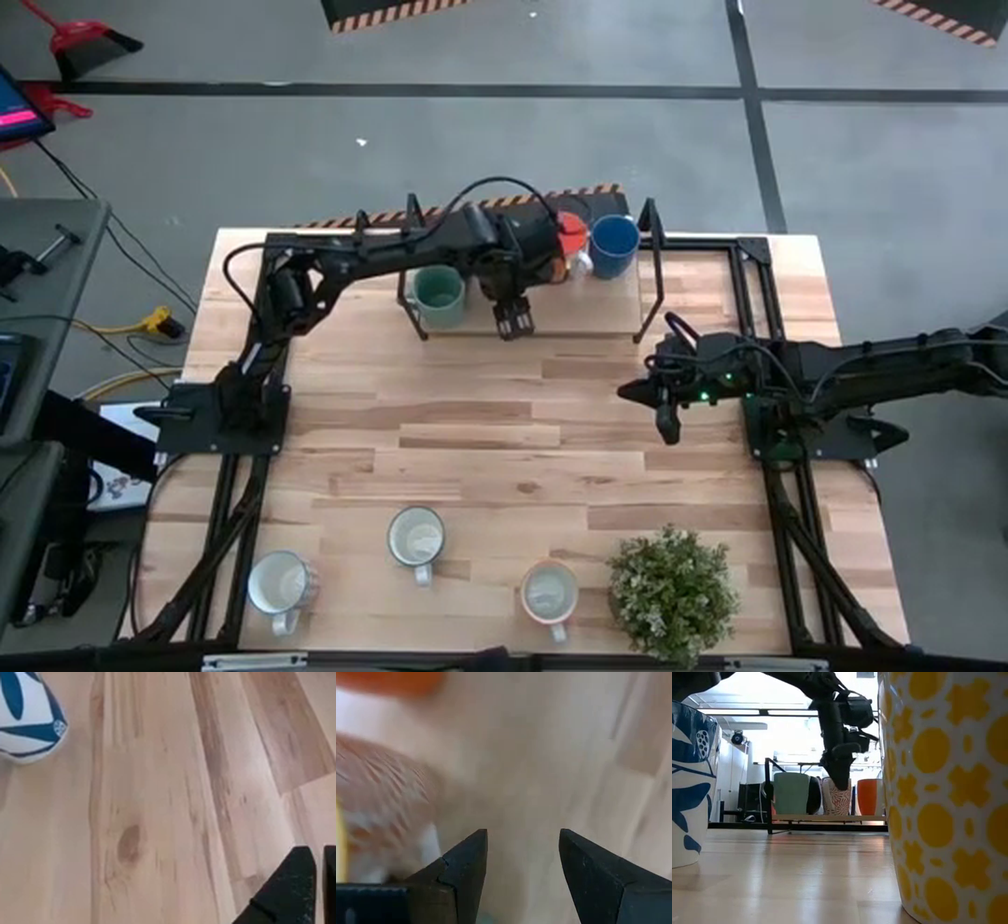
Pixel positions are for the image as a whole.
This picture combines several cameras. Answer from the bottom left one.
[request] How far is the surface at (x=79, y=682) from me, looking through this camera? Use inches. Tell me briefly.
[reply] 19.5 in from the camera.
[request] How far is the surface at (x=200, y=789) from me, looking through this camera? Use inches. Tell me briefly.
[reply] 12.7 in from the camera.
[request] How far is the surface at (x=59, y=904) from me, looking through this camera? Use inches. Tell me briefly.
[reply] 12.7 in from the camera.
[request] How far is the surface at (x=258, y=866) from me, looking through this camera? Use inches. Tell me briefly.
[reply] 10.3 in from the camera.
